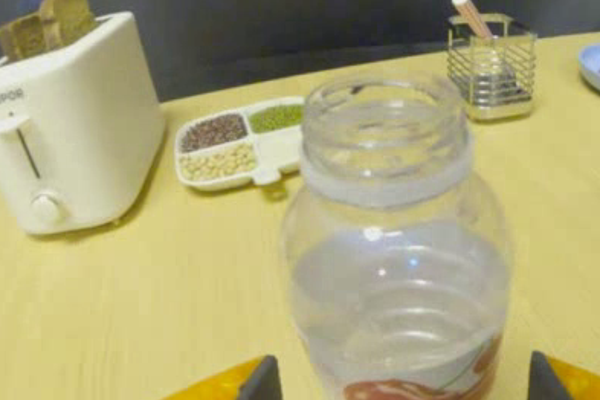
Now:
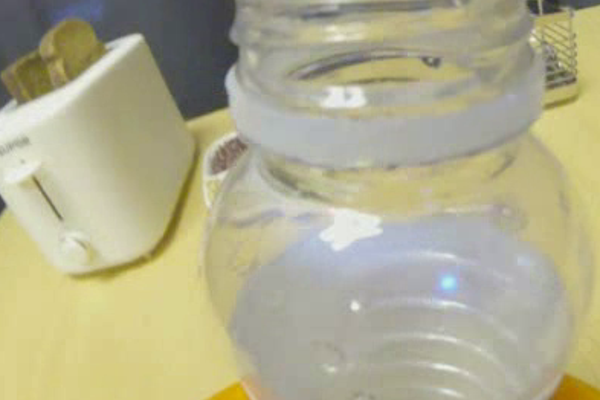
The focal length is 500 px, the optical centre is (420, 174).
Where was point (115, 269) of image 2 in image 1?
[82, 232]
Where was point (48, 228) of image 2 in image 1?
[22, 184]
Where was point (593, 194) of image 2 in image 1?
[539, 196]
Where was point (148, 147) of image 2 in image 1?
[126, 119]
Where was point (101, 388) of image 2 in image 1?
[62, 346]
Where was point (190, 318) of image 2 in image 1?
[155, 283]
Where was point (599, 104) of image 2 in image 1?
[550, 122]
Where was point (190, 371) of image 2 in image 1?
[155, 332]
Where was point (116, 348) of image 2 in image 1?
[79, 309]
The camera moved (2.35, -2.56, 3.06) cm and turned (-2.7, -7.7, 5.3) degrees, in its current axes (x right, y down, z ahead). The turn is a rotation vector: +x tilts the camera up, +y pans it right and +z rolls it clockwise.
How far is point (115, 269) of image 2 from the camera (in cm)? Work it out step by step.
Match in image 1: (82, 232)
Lens distortion: too large to triangulate
Estimated depth ≈ 36.3 cm
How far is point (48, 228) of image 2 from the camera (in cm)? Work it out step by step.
Match in image 1: (22, 184)
Lens distortion: too large to triangulate
Estimated depth ≈ 30.9 cm
